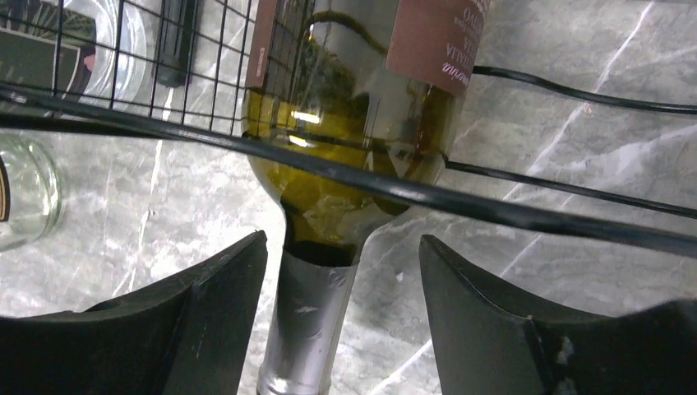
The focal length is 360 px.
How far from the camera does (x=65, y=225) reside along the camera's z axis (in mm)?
249

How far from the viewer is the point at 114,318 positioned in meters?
0.057

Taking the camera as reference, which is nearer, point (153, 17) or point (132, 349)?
point (132, 349)

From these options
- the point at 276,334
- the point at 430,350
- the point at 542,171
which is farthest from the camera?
the point at 430,350

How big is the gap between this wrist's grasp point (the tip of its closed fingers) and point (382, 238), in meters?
0.036

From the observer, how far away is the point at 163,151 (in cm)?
21.6

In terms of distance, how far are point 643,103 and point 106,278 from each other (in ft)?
1.035

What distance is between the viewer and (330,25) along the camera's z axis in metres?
0.096

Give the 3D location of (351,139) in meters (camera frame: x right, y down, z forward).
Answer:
(-0.001, -0.016, 0.100)

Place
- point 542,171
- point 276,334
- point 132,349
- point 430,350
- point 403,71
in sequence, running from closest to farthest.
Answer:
point 132,349 < point 403,71 < point 276,334 < point 542,171 < point 430,350

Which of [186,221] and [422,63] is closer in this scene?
[422,63]

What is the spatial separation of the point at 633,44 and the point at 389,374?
184 mm

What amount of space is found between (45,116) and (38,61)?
0.384ft

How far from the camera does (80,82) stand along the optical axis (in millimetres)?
180

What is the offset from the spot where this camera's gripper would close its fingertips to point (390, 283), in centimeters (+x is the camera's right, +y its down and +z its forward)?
(2.3, 2.6, 3.1)

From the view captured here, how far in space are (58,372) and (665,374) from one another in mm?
74

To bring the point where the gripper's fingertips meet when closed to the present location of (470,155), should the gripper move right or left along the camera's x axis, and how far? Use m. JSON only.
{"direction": "right", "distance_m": 0.058}

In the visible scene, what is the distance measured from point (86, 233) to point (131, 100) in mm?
101

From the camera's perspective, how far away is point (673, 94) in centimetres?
13.6

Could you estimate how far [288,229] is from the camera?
127mm

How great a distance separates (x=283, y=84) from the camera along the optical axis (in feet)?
0.338

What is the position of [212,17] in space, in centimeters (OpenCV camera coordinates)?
(-7.9, -9.9, 19.7)

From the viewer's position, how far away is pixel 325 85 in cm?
9.9

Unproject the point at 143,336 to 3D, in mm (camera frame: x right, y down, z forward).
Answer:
(-38, 25, 63)

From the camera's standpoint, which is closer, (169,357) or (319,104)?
(169,357)

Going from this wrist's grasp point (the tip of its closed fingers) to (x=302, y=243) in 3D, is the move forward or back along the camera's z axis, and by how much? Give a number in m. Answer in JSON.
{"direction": "back", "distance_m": 0.026}

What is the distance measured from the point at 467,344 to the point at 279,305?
0.071 metres
